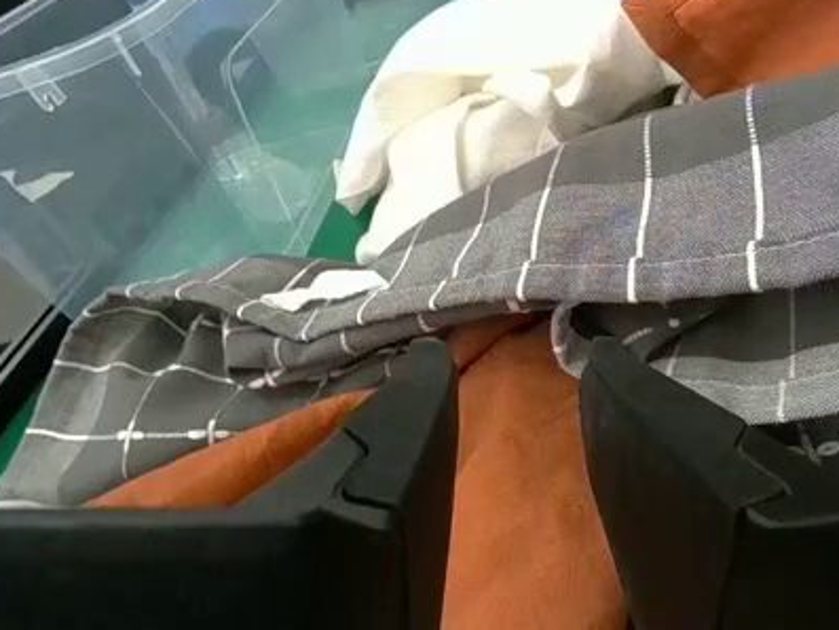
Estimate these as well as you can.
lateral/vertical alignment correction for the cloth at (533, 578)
0.2 inches right; 2.0 inches down
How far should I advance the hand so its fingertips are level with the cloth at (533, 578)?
0.4 inches
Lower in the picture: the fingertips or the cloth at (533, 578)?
the cloth at (533, 578)
